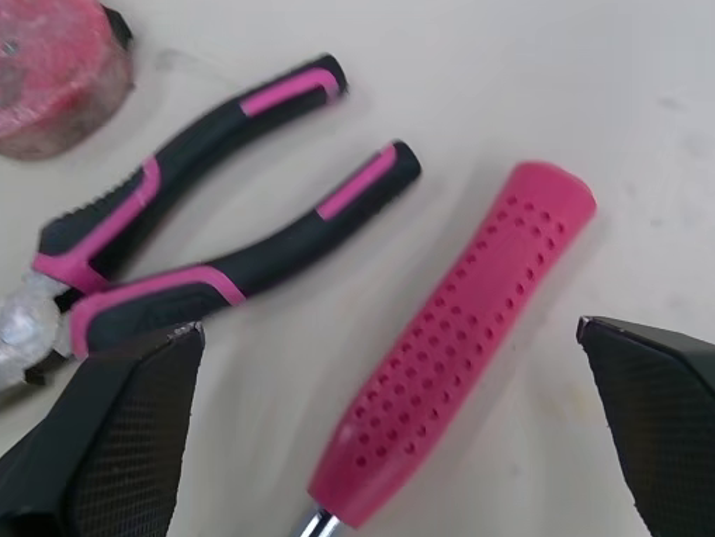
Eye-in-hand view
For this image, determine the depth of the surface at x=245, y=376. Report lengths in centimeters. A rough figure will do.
14 cm.
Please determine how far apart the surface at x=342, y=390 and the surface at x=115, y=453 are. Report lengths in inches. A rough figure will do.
3 in.
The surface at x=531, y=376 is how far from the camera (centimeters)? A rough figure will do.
14 cm.
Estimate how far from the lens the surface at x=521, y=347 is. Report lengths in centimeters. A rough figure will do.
14 cm.
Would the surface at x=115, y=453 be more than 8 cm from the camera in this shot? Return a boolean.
False
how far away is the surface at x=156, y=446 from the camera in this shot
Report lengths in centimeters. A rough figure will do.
8 cm.
